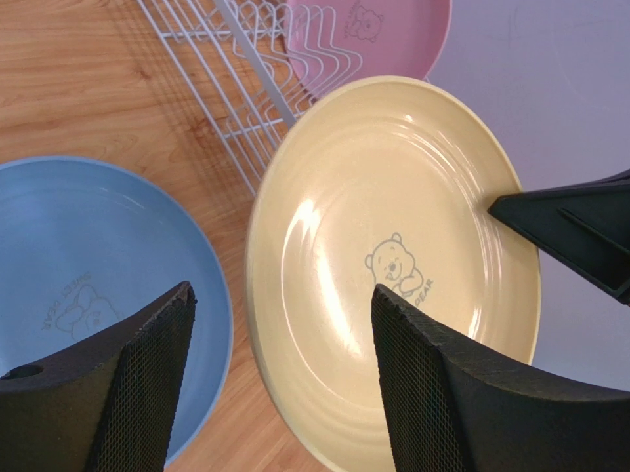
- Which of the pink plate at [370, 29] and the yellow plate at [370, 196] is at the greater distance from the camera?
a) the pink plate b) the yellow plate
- a
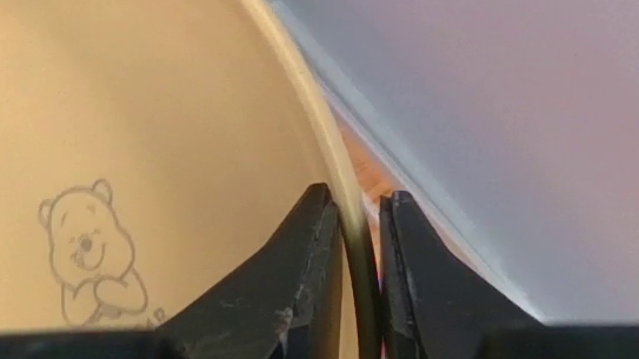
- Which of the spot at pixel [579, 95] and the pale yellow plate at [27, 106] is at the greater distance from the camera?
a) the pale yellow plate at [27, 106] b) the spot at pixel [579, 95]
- b
